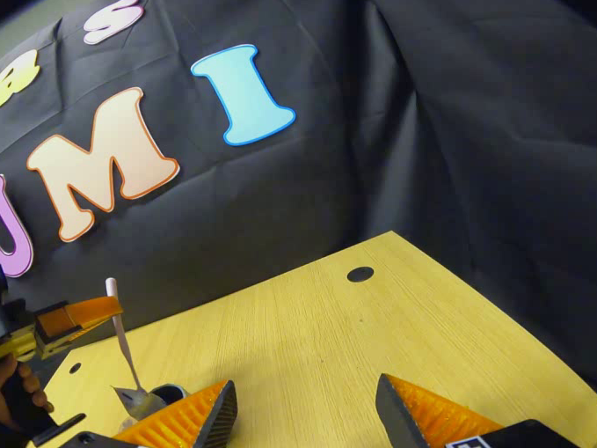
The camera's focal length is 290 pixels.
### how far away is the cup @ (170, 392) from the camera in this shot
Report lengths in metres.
0.240

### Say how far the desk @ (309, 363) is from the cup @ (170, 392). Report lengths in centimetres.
19.2

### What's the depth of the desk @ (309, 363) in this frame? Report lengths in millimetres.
339

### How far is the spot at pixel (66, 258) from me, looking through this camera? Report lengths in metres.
0.550

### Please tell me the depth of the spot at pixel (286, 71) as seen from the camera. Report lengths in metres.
0.594

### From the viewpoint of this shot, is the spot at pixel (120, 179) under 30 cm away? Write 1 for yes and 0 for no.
0

